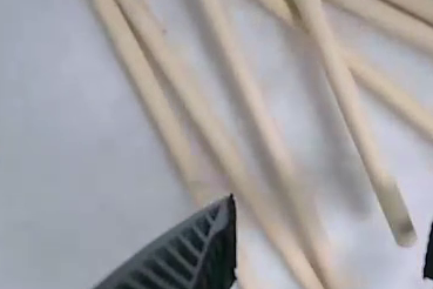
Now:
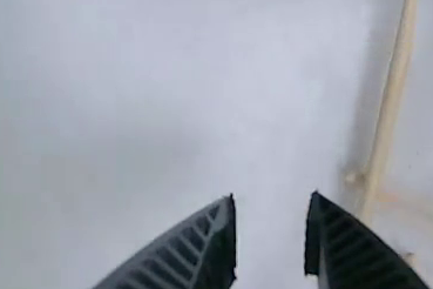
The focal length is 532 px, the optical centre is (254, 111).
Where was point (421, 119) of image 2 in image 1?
out of view
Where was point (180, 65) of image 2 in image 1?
out of view
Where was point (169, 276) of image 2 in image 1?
on the gripper
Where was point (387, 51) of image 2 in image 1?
out of view
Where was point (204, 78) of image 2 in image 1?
out of view
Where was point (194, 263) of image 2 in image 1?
on the gripper
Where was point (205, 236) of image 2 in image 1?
on the gripper
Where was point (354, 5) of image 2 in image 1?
out of view
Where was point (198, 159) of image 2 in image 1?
out of view
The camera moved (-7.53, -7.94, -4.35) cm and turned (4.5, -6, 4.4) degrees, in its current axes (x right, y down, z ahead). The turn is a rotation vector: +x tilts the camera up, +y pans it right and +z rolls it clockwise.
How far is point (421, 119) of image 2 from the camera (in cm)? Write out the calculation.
In image 1: out of view, so can't triangulate
Estimated depth ≈ 15.7 cm
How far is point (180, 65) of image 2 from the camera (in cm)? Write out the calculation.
In image 1: out of view, so can't triangulate
Estimated depth ≈ 16.3 cm
